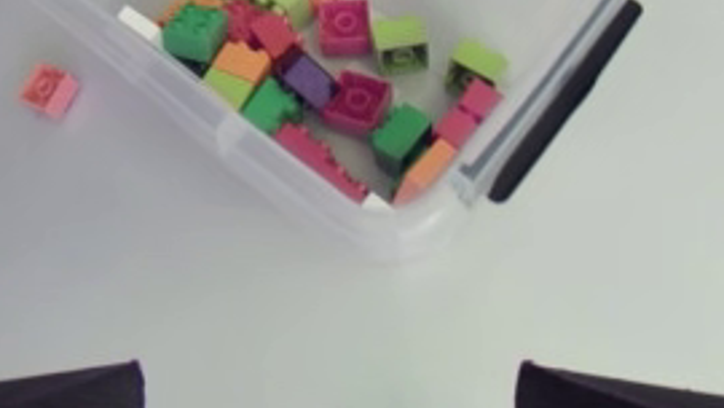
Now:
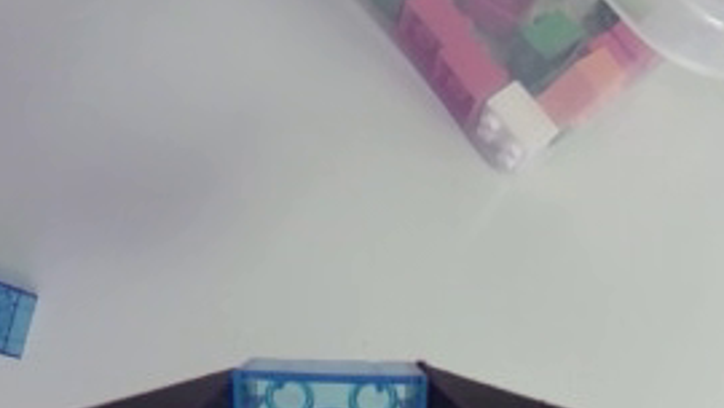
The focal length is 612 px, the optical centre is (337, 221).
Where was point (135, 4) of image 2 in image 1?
[68, 199]
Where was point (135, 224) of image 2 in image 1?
hidden
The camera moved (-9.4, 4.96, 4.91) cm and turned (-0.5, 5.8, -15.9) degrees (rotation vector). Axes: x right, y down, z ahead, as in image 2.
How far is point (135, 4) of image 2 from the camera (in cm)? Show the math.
Match in image 1: (68, 199)
Lens distortion: too large to triangulate
Depth ~ 31.4 cm
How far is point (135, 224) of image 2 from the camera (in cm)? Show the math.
Match in image 1: hidden, so can't triangulate
Depth ~ 27.8 cm
